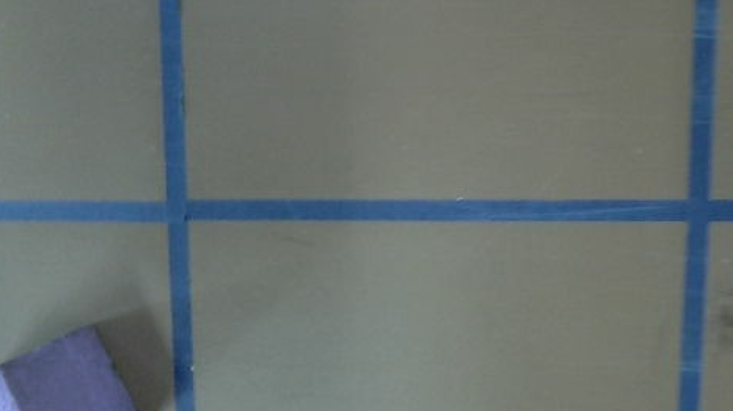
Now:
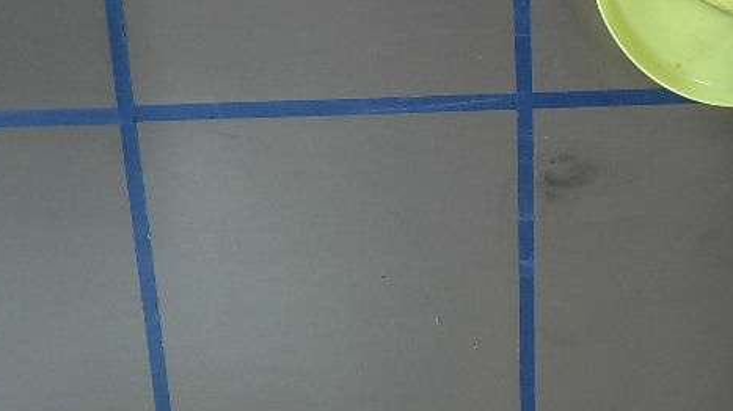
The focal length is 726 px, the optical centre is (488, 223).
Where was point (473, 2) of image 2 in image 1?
[635, 78]
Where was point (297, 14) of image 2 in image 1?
[401, 89]
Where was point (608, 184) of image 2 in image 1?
out of view
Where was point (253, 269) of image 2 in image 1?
out of view
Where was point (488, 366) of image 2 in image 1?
out of view
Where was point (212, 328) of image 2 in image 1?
out of view
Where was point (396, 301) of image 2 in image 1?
out of view
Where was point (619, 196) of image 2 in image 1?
out of view
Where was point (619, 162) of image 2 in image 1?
out of view
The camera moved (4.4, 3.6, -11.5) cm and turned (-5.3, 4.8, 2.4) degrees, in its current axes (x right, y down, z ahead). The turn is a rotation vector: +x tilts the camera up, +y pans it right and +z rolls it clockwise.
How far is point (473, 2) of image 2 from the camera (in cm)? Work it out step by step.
Match in image 1: (635, 78)
Lens distortion: small
With the camera's turn undone = (635, 78) rotated by (5.3, -4.8, -2.4) degrees = (568, 4)
Parallax in x = 568 - 473 = 95 px
Pixels from centre = 568 - 488 = 80 px
Depth = (focal length * move right - pixels from centre * move ahead) / parallax = (726 * 4.4 - 80 * (-11.5)) / 95 = (3194.4 - (-920)) / 95 = 4114.4 / 95 = 43.3 cm
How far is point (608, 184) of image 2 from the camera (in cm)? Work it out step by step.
Match in image 1: out of view, so can't triangulate
Estimated depth ≈ 46.2 cm
